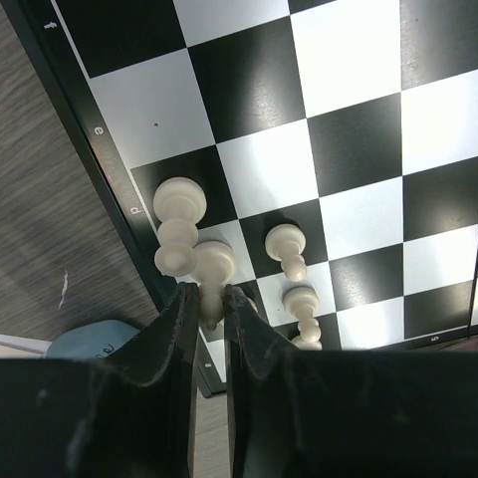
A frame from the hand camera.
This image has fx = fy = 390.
Measured from the gripper's fingertips, the closer of the off-white pawn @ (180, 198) and the off-white chessman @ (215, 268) is the off-white chessman.
In this photo, the way the off-white pawn must go, left or right, to reach the board @ (368, 123) is right.
